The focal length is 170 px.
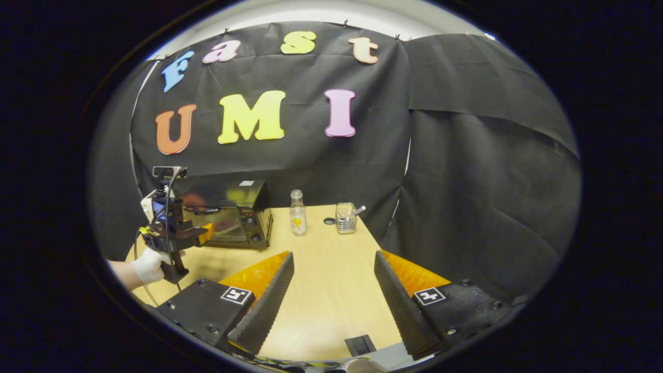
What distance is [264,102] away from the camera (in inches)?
24.73

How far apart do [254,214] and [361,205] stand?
2.086 ft

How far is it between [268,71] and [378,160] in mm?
801

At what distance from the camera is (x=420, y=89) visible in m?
0.64

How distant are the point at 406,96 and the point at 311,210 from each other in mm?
901

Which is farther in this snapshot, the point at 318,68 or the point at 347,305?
the point at 318,68

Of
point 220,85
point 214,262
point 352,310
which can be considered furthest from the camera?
point 220,85

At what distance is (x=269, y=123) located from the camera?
674mm

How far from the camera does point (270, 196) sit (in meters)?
0.80

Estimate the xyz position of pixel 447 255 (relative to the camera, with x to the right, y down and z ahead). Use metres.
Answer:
(0.553, 0.348, 0.586)

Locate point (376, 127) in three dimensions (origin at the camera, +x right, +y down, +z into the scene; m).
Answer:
(0.231, -0.372, 0.782)

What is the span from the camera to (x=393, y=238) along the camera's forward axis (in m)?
1.01

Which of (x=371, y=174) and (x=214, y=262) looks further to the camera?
(x=371, y=174)

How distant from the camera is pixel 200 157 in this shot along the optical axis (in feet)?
2.10

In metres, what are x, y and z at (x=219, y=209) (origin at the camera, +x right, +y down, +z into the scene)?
(-0.324, 0.062, 0.396)

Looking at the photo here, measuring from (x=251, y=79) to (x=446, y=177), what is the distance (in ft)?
3.53

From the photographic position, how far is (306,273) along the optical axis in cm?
41.5

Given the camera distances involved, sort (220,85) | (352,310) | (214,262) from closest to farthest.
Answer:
(352,310)
(214,262)
(220,85)

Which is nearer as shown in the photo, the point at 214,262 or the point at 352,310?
the point at 352,310

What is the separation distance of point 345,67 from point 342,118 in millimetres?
354

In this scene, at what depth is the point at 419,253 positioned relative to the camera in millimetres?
768

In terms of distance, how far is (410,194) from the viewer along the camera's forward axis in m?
0.86

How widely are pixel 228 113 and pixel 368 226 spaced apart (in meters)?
1.07
